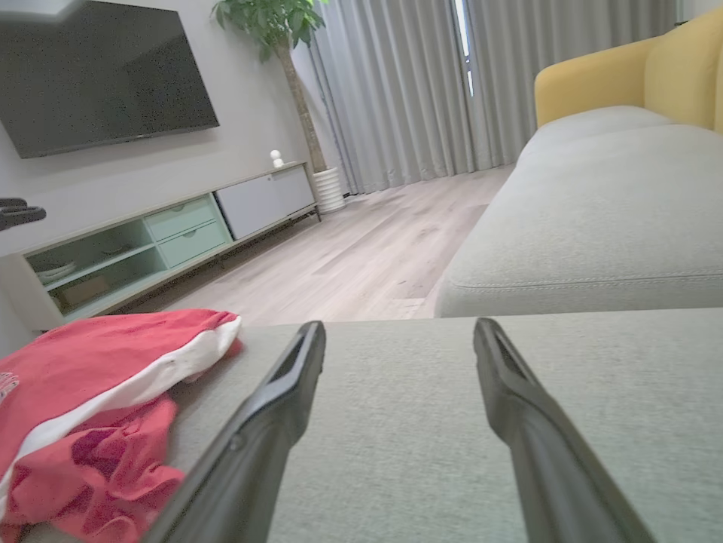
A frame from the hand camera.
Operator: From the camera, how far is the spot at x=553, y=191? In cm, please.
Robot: 66.4
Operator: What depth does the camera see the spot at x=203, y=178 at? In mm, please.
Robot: 2707
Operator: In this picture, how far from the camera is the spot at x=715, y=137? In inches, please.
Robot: 31.5
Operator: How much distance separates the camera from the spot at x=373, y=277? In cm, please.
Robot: 161.2
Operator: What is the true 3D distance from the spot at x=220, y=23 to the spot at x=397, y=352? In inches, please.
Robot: 132.6
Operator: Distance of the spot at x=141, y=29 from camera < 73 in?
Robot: No
